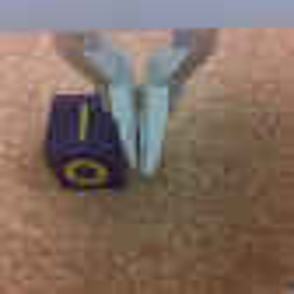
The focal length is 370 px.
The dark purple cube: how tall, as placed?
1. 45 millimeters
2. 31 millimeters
1. 45 millimeters

